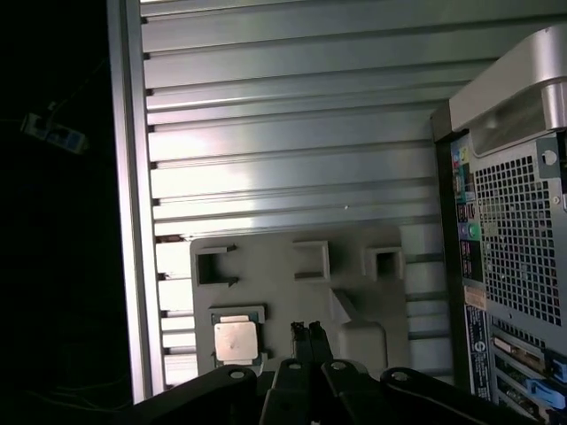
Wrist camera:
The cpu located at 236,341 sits 34.8 centimetres from the camera.
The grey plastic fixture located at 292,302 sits 36.0 centimetres from the camera.
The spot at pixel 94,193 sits 121.4 centimetres from the camera.
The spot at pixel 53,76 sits 123.0 centimetres from the camera.
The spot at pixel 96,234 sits 121.1 centimetres from the camera.
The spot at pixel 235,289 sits 36.3 centimetres from the camera.
